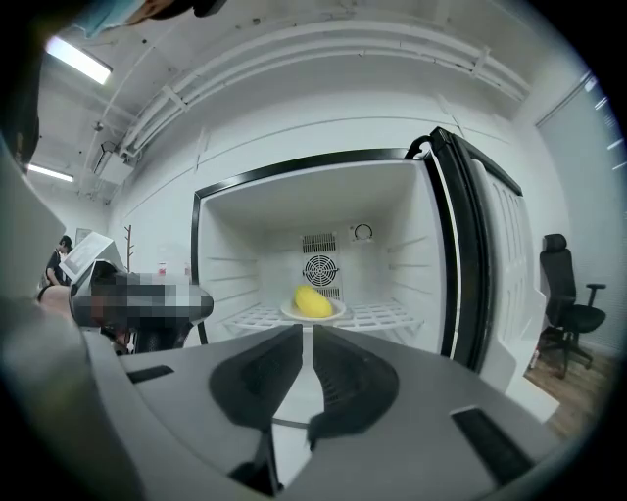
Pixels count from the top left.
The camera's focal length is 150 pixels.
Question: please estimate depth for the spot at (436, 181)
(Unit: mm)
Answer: 154 millimeters

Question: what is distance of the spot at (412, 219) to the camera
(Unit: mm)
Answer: 205 millimeters

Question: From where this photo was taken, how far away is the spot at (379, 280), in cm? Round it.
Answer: 35 centimeters

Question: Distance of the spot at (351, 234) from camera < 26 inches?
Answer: yes

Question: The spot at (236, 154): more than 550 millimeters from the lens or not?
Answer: yes

